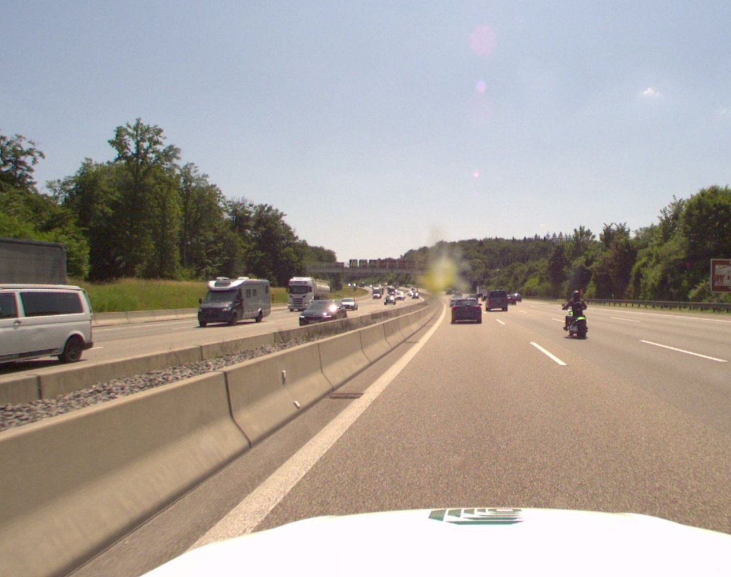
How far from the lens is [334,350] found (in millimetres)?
10605

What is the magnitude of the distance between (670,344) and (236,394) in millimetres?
13246

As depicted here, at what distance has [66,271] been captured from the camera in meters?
27.3

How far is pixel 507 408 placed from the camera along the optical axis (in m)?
7.44

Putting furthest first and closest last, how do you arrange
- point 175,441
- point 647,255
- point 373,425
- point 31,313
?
point 647,255 → point 31,313 → point 373,425 → point 175,441

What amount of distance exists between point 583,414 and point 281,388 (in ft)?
12.7

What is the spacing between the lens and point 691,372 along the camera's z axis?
9633 millimetres

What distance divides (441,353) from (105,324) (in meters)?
9.57

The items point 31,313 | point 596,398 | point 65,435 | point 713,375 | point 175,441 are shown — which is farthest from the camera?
point 31,313

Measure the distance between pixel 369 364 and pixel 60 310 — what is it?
8349mm

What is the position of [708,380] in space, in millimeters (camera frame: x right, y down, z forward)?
(5749, 1518, 8647)

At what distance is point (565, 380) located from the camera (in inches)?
374

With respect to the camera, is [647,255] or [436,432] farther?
[647,255]

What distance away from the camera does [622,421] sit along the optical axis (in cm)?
621

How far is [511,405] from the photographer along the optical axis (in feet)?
24.6

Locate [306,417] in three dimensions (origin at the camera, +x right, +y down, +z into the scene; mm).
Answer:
(-675, 1627, 7541)

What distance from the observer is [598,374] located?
9.88 meters

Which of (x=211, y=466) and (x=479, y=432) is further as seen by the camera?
(x=479, y=432)

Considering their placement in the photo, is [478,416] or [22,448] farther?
[478,416]

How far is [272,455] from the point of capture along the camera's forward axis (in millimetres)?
5669

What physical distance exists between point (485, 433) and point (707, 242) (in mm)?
56405

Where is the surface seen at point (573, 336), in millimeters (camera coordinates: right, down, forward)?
(7377, 1654, 18948)

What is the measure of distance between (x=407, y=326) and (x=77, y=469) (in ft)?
60.6
